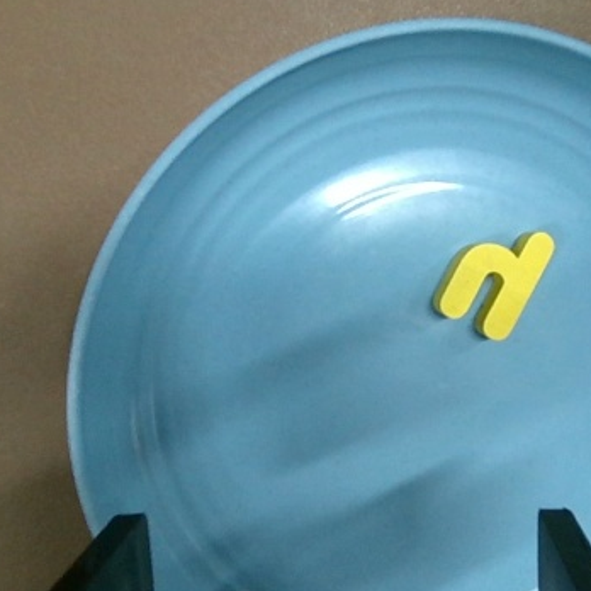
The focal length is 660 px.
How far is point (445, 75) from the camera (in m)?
0.174
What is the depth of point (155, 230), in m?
0.162
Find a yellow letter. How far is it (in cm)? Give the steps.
Pixel: (501, 282)
Edges: (457, 254), (532, 294)
Span in the image = sqrt((532 - 457)**2 + (294 - 254)**2) = 85 px
Physical span ~ 2.4 cm
Distance from the camera = focal length * physical span / span in the image = 660 * 2.4 / 85 = 18.6 cm
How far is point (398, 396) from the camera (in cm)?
19.1
